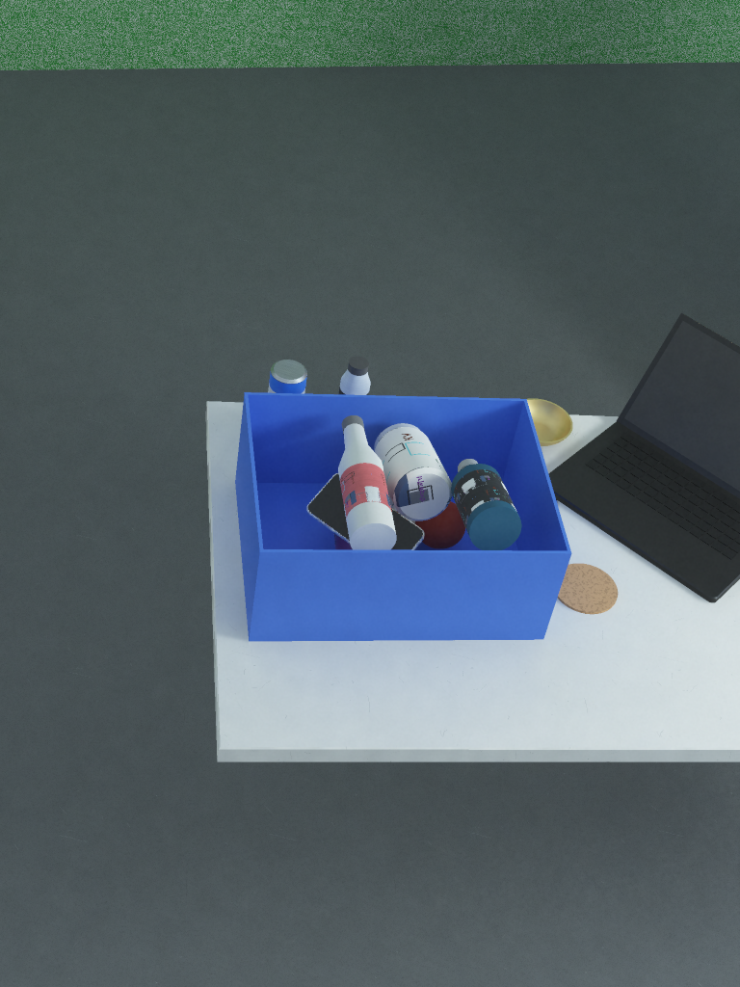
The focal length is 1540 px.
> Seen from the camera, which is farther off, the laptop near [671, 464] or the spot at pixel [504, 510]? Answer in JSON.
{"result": "laptop near [671, 464]"}
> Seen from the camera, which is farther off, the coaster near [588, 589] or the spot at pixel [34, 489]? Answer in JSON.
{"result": "spot at pixel [34, 489]"}
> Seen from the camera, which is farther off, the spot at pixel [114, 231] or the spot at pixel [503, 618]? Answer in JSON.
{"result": "spot at pixel [114, 231]"}
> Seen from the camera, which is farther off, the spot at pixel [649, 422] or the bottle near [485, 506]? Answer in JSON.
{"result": "spot at pixel [649, 422]"}
